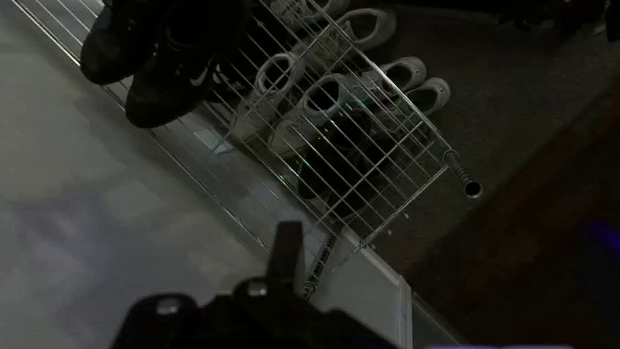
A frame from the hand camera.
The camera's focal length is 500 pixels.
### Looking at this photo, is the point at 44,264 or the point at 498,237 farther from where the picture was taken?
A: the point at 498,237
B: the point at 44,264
A

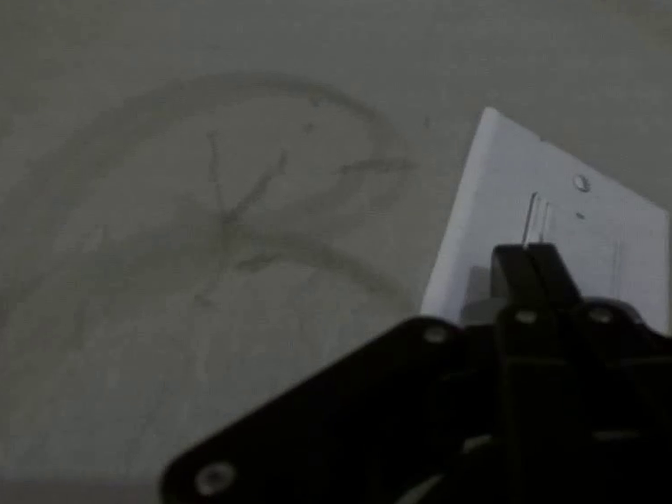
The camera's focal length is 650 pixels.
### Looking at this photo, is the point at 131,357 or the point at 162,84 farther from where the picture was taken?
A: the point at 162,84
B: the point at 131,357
A

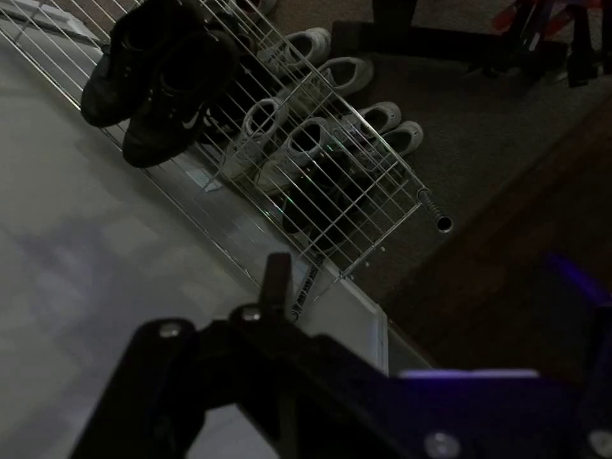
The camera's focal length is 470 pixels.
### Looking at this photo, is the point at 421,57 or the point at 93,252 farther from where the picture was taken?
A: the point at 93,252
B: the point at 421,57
B

